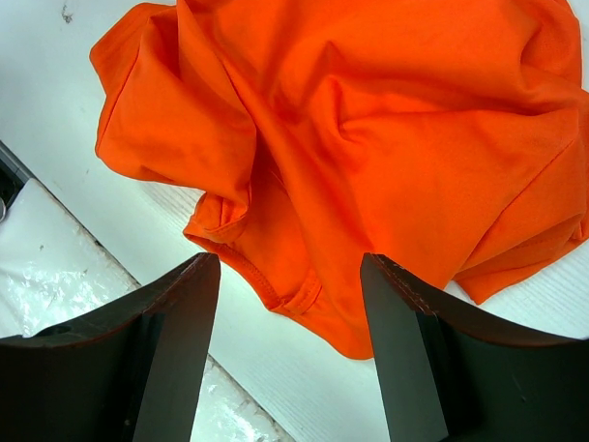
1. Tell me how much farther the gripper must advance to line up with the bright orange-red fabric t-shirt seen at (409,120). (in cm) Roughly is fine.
The forward distance from the fingertips along the approach axis to the bright orange-red fabric t-shirt seen at (409,120) is 12 cm.
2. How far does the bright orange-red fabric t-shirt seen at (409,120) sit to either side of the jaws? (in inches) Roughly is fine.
Centering the tool tip on the bright orange-red fabric t-shirt seen at (409,120) calls for a sideways translation of 3 in to the right.
